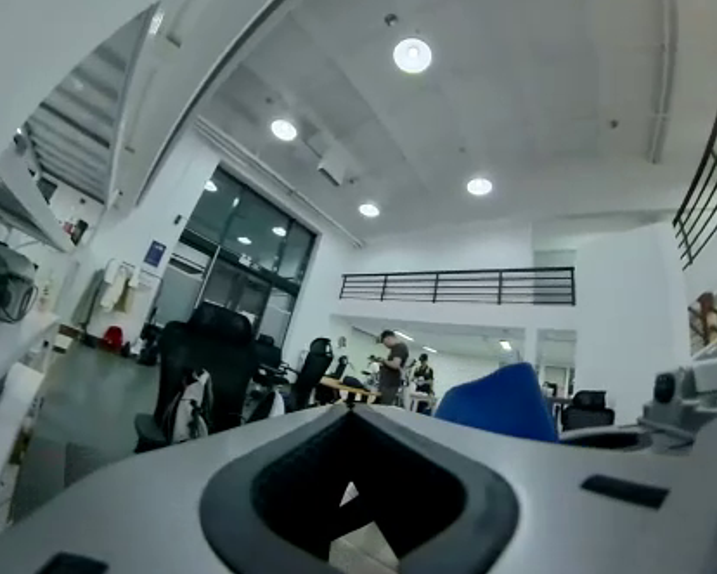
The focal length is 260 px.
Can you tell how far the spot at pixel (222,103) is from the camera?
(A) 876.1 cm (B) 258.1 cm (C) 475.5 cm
C
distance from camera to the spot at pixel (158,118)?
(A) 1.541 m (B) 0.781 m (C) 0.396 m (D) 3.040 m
A
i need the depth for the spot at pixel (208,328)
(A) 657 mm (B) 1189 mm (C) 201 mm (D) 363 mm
B
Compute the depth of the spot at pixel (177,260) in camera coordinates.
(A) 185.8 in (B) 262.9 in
A
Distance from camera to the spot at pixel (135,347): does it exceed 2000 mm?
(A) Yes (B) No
A
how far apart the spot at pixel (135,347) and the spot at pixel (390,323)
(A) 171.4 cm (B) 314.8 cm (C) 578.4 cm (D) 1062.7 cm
C
